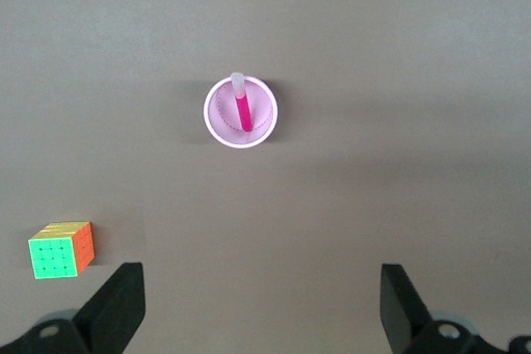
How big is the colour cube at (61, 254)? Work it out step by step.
Real size ≈ 8.3 cm
Opposite edges: (58, 222), (64, 277)
Size in pixels = sqrt((64 - 58)^2 + (277 - 222)^2) = 55 px
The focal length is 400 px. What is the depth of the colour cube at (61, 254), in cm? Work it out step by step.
Depth = focal length * real size / size in pixels = 400 * 8.3 / 55 = 60.4 cm
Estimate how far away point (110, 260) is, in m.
0.622
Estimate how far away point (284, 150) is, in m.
0.604
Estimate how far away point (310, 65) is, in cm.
58.3
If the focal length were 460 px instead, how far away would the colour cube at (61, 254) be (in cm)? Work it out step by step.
Depth = focal length * real size / size in pixels = 460 * 8.3 / 55 = 69.4 cm
